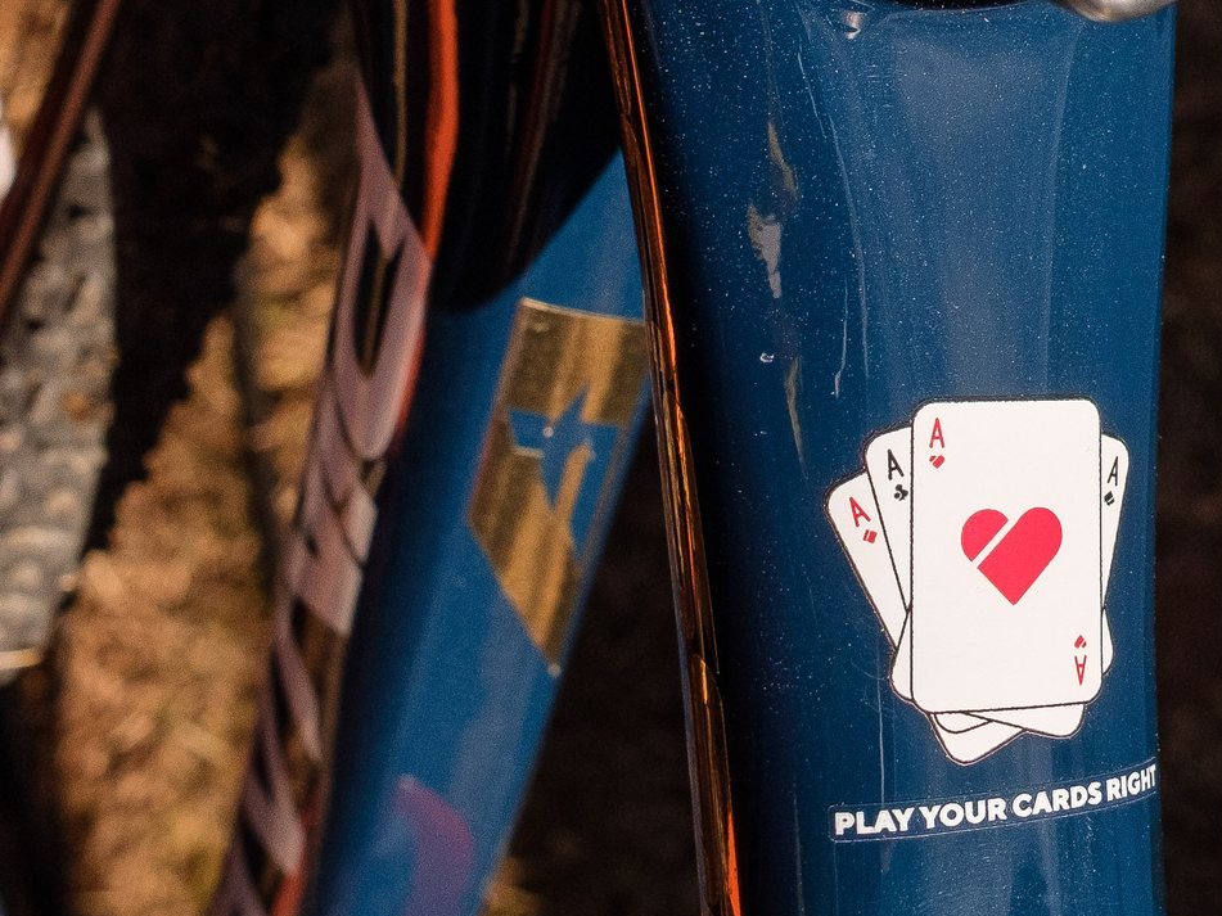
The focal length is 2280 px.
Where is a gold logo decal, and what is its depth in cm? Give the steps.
Location: (554, 456)
Edge pixels: (535, 644), (581, 311)
Span in the image = sqrt((581 - 535)^2 + (644 - 311)^2) = 336 px
Actual span: about 4.3 cm
Depth = focal length * actual span / span in the image = 2280 * 4.3 / 336 = 29.2 cm
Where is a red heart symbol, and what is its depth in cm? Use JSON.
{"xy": [1013, 549], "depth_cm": 21.6}
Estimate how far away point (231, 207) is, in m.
0.35
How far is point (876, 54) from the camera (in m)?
0.21
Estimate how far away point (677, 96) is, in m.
0.21
